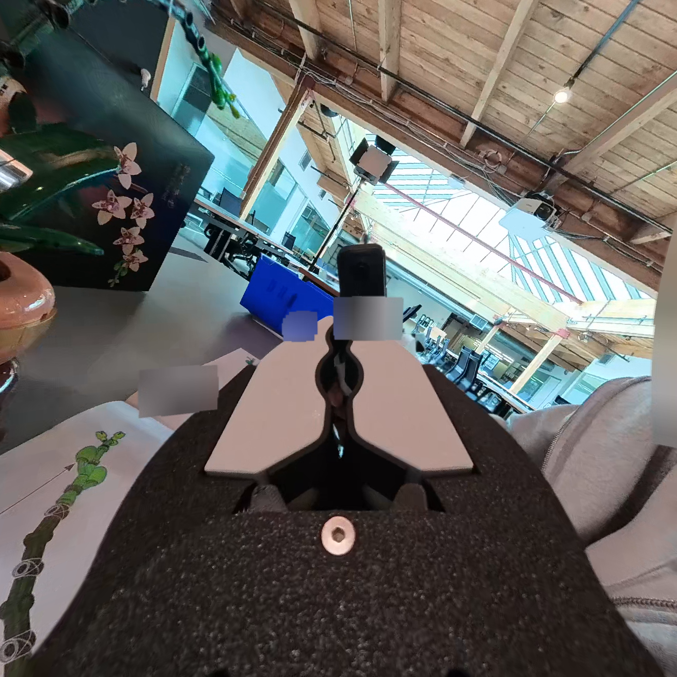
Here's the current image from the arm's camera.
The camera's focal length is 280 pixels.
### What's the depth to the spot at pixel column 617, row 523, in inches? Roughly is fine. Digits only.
9

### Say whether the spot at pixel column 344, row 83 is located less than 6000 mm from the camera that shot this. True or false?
true

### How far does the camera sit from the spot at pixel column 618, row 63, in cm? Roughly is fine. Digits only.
224

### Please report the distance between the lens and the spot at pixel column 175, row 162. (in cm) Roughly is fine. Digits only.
30

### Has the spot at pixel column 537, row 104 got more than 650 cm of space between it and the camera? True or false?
false

